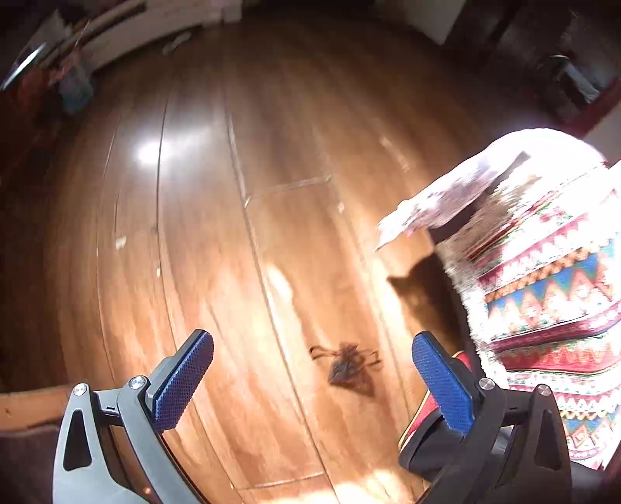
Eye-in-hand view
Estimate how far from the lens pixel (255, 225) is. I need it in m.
0.471 m
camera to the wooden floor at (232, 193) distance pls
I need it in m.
0.480 m
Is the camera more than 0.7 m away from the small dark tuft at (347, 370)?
no
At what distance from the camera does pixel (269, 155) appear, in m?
0.518 m
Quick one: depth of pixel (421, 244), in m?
0.528 m
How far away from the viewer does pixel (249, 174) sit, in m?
0.497 m
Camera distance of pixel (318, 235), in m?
0.486 m
